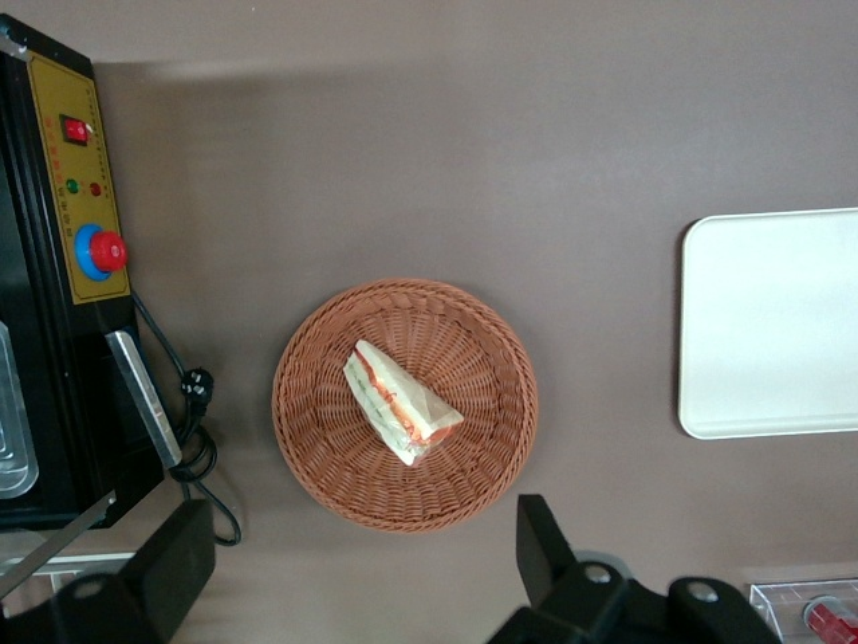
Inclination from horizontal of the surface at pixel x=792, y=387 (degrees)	0
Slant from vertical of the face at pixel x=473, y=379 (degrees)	88
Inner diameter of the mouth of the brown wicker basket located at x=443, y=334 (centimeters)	28
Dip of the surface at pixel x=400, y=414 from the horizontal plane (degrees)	39
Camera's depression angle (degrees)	81
